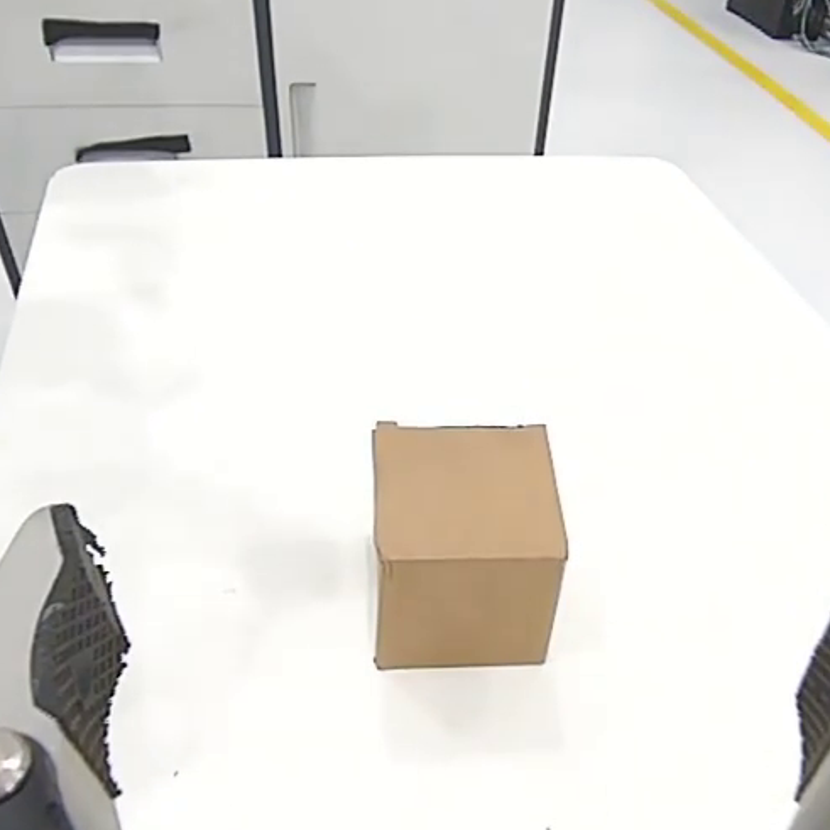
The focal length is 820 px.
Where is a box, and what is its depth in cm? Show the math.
Location: (465, 502)
Edges: (468, 426), (470, 664)
Size in the image = sqrt((470 - 468)^2 + (664 - 426)^2) = 238 px
Real size ≈ 11.0 cm
Depth = focal length * real size / size in the image = 820 * 11.0 / 238 = 37.9 cm
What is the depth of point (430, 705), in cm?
37.2
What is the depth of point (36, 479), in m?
0.445
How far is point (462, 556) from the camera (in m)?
0.334
